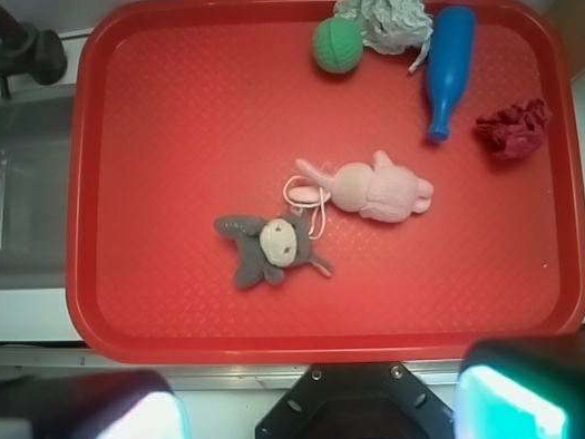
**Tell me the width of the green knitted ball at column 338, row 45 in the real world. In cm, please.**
3.9 cm

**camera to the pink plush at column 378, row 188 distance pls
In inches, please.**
10.3 in

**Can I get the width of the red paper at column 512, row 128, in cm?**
5.1 cm

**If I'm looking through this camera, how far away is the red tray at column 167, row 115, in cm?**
29.6 cm

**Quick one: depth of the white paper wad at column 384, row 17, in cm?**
27.7 cm

